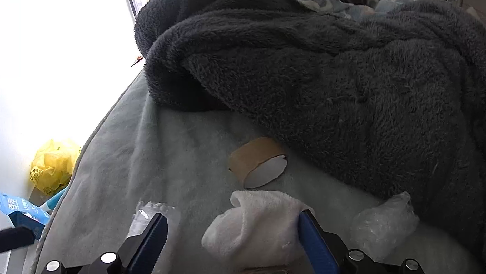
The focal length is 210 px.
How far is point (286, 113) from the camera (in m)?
0.17
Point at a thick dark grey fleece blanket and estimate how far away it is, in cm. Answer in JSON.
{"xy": [390, 101], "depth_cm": 13.6}
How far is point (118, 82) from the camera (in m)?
1.56
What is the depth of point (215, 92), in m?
0.20
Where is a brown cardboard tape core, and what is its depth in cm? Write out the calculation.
Pixel: (260, 160)
Edge pixels: (235, 175), (282, 148)
Size in the image = sqrt((282 - 235)^2 + (175 - 148)^2) = 54 px
True size ≈ 4.1 cm
Distance from the camera = focal length * true size / size in the image = 210 * 4.1 / 54 = 15.9 cm
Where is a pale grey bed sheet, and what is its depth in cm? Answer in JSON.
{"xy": [147, 152], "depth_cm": 21.4}
